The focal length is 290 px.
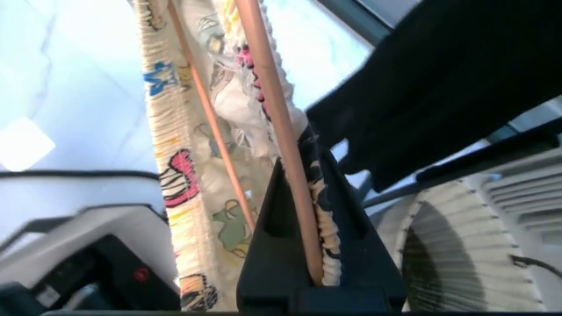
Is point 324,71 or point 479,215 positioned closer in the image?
point 479,215

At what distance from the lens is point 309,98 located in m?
1.146

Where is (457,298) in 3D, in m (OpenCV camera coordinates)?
(0.531, 0.409, 0.831)

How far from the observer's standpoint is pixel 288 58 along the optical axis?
3.875ft

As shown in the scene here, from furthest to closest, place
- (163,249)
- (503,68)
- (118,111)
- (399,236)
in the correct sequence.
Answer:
(118,111) > (163,249) > (399,236) > (503,68)

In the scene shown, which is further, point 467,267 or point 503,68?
point 467,267

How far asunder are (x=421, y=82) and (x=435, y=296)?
809 mm

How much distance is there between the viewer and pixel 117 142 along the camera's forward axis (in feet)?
3.232

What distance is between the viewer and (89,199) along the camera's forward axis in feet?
3.011

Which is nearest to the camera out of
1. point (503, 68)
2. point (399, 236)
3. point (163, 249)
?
point (503, 68)

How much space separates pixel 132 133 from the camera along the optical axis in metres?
1.004

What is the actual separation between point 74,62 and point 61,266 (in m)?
0.773

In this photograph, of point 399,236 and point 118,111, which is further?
point 118,111

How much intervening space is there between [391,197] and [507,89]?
1.491 ft

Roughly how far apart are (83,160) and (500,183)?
153.1 centimetres

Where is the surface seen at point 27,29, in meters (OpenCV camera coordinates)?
(-0.954, -0.498, 1.055)

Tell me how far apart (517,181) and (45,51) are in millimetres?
1820

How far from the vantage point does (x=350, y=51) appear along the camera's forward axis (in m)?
1.250

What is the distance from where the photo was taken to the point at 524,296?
25.30 inches

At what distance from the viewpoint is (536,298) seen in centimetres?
61.6

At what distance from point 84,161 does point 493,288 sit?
127.3 cm

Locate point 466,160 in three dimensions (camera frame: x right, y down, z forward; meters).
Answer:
(0.332, 0.000, 0.497)

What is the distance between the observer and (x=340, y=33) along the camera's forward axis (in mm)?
1266
